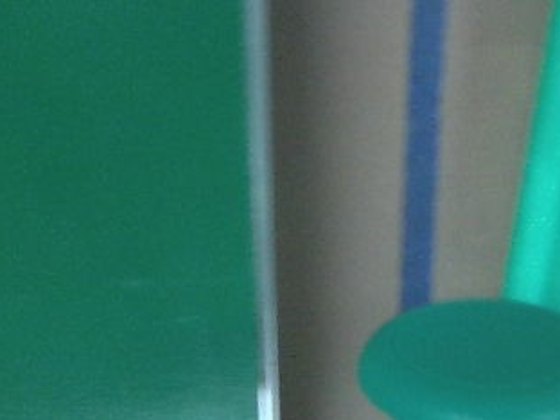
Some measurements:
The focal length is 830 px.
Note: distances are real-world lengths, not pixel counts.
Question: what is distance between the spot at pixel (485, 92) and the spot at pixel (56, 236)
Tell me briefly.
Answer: Looks like 119 millimetres.

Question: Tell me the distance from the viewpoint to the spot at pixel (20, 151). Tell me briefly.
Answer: Looks like 171 millimetres.

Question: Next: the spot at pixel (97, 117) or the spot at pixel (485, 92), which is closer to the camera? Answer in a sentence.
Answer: The nearer one is the spot at pixel (97, 117).

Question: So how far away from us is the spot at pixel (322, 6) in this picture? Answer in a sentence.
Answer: The spot at pixel (322, 6) sits about 225 millimetres away.

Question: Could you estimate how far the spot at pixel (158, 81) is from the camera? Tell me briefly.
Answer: About 164 millimetres from the camera.

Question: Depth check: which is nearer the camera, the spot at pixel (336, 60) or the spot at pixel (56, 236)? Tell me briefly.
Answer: The spot at pixel (56, 236).

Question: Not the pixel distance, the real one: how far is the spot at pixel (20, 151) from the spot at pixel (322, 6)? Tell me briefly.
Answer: About 92 millimetres apart.

